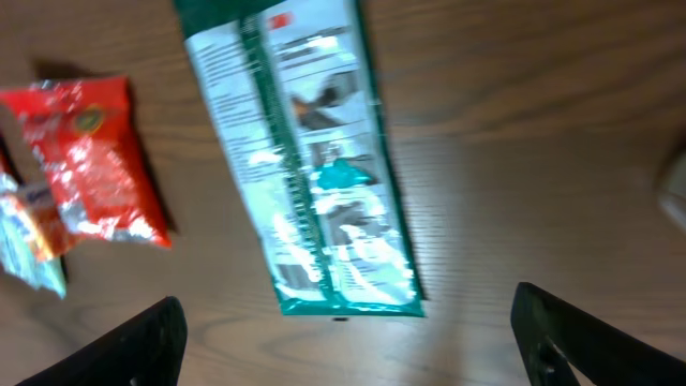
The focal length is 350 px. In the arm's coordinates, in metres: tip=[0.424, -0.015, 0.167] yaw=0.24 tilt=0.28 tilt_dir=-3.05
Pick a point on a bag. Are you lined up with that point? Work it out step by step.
Bag: at (277, 52)
Where the gripper would land: (408, 151)
Error right in the picture ≈ -0.091 m
Error up in the picture ≈ 0.067 m
Picture right, in the arm's axes = (cos(yaw), sin(yaw)) = (cos(0.24), sin(0.24)) = (0.971, 0.238)
Picture up, in the arm's axes = (-sin(yaw), cos(yaw)) = (-0.238, 0.971)
Move = error right × picture right + error up × picture up = -0.091 × (0.971, 0.238) + 0.067 × (-0.238, 0.971) = (-0.104, 0.043) m
New position = tip + move = (0.424, -0.015) + (-0.104, 0.043) = (0.320, 0.028) m
Distance to move = √((-0.104)² + 0.043²) = 0.113 m
Lined up (within 0.02 m)? 0.113 ≥ 0.02, so no
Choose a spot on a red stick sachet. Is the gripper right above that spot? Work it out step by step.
Red stick sachet: at (72, 113)
Where the gripper would land: (408, 151)
Error right in the picture ≈ -0.286 m
Error up in the picture ≈ 0.018 m
Picture right, in the arm's axes = (cos(yaw), sin(yaw)) = (cos(0.24), sin(0.24)) = (0.971, 0.238)
Picture up, in the arm's axes = (-sin(yaw), cos(yaw)) = (-0.238, 0.971)
Move = error right × picture right + error up × picture up = -0.286 × (0.971, 0.238) + 0.018 × (-0.238, 0.971) = (-0.282, -0.051) m
New position = tip + move = (0.424, -0.015) + (-0.282, -0.051) = (0.142, -0.066) m
Distance to move = √((-0.282)² + (-0.051)²) = 0.287 m
Lined up (within 0.02 m)? 0.287 ≥ 0.02, so no
